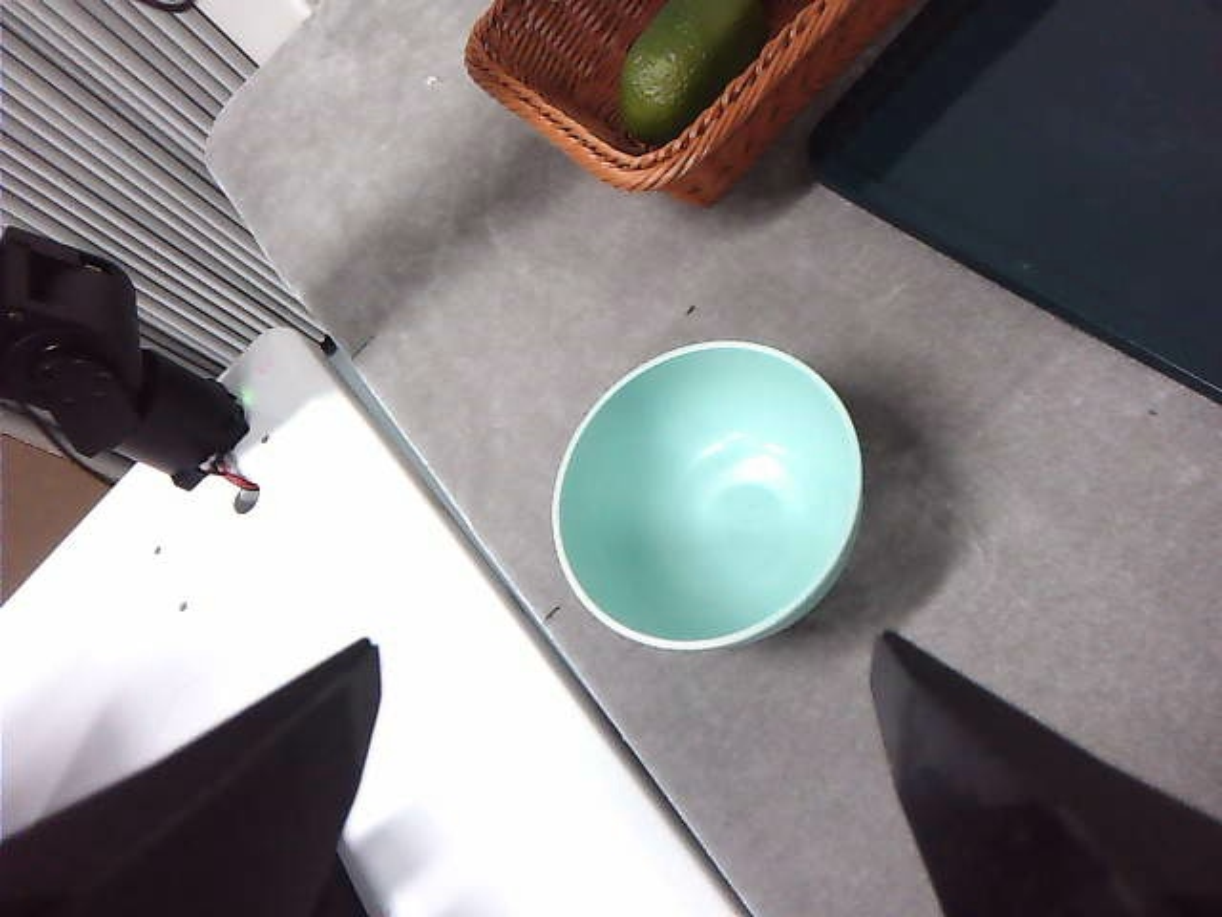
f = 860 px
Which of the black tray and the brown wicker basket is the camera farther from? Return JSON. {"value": "brown wicker basket"}
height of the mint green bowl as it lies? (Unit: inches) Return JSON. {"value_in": 2.0}
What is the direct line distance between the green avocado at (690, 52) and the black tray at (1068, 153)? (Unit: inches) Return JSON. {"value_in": 6.7}
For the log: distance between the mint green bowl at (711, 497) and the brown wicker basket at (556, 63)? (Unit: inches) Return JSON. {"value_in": 11.1}
